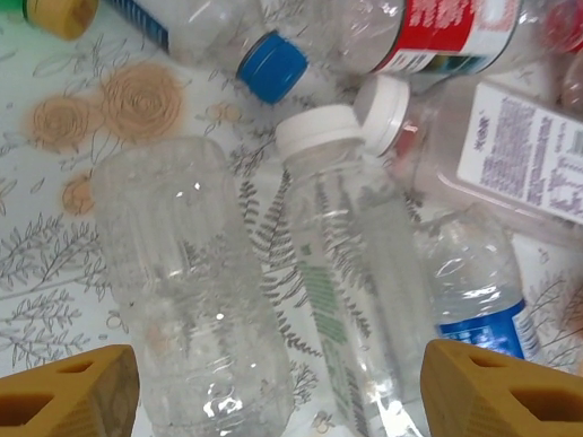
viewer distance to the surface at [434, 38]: 20.4 cm
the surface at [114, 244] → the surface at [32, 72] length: 10.0 cm
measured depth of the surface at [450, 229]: 20.5 cm
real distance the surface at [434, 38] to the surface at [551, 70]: 12.6 cm
